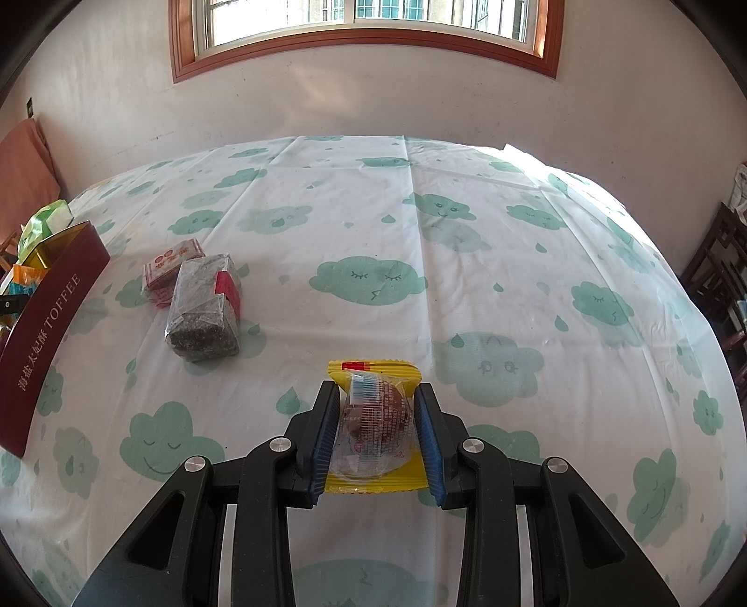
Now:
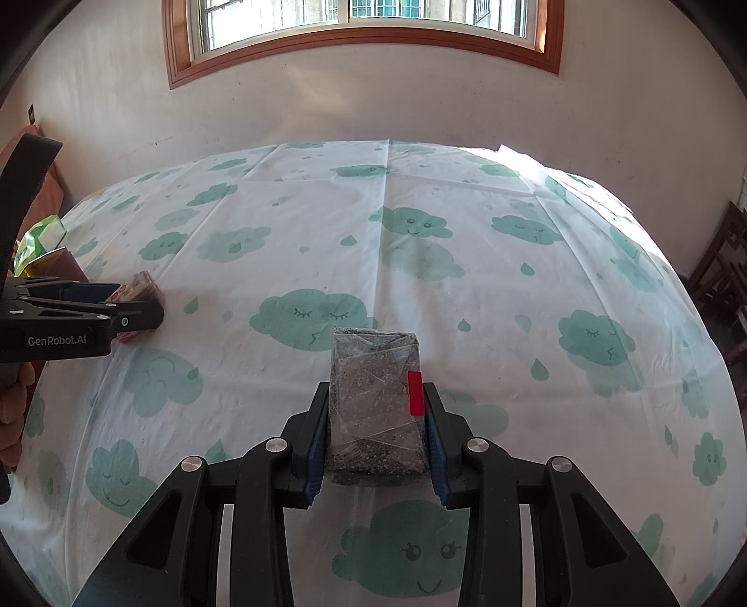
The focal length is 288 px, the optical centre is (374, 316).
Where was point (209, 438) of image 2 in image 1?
[280, 386]
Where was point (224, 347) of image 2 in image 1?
[286, 304]
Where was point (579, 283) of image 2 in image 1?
[583, 261]
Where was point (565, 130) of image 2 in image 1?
[561, 131]
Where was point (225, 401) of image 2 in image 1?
[294, 351]
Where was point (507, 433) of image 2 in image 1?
[545, 369]
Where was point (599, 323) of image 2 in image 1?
[603, 292]
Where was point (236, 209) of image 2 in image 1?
[271, 191]
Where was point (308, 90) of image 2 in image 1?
[313, 88]
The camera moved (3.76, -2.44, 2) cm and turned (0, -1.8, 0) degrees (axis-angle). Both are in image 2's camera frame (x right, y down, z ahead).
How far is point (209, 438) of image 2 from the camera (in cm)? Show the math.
Match in image 1: (280, 386)
Lens distortion: too large to triangulate
Depth by eye ≈ 11.2 cm
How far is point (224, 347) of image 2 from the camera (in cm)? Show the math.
Match in image 1: (286, 304)
Lens distortion: too large to triangulate
Depth by eye ≈ 14.6 cm
